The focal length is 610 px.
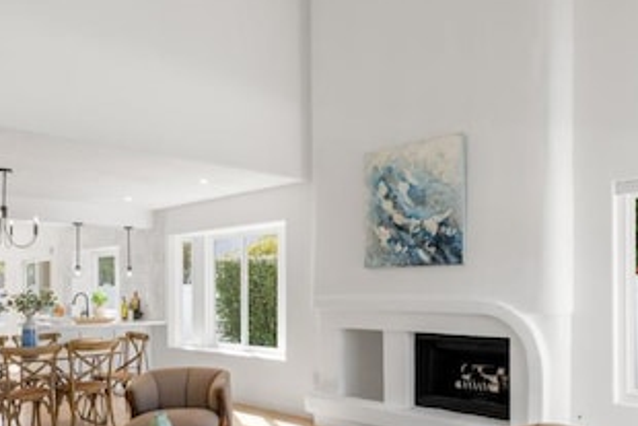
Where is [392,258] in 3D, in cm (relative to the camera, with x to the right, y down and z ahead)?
(60, 39, 496)

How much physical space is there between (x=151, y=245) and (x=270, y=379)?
2.96 meters

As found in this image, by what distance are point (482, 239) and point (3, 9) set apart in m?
3.49

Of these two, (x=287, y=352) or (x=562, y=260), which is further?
(x=287, y=352)

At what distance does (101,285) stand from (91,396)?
482 centimetres

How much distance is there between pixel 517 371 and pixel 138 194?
455 centimetres

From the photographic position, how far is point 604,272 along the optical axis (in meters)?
4.00

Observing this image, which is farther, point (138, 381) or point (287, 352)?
point (287, 352)

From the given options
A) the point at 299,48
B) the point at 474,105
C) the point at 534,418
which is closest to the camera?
the point at 534,418

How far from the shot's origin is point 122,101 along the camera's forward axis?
4564 mm

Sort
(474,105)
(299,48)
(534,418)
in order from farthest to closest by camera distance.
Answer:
(299,48), (474,105), (534,418)

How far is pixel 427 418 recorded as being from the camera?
14.8ft

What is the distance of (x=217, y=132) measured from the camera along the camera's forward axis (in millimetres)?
5134

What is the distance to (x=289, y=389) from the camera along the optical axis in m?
6.13

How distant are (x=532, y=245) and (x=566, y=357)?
2.67ft

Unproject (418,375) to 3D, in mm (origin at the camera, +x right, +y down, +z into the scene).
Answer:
(827, 1350, 4859)

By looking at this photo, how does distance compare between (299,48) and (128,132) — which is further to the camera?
(299,48)

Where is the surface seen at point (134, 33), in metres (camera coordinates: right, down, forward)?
(-1.32, -1.26, 4.69)

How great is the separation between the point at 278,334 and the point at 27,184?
291 centimetres

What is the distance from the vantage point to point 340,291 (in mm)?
5368

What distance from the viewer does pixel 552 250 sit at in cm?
408

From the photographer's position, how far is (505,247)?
169 inches

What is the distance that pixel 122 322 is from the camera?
305 inches
